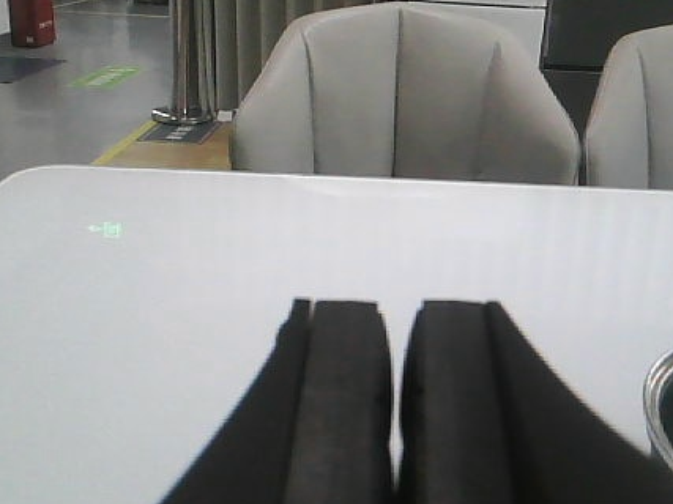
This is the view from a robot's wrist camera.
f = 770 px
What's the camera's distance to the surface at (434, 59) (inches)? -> The estimated depth of the surface at (434, 59) from the camera is 44.4 in.
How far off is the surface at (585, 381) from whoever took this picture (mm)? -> From the viewpoint of this photo, the surface at (585, 381) is 500 mm away.
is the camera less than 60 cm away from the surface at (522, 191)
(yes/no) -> no
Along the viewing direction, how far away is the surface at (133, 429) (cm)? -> From the viewpoint of this photo, the surface at (133, 429) is 45.3 cm away.
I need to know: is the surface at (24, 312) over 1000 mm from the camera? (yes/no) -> no
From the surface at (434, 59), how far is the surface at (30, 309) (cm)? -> The 3D distance between the surface at (434, 59) and the surface at (30, 309) comes to 73.8 cm.
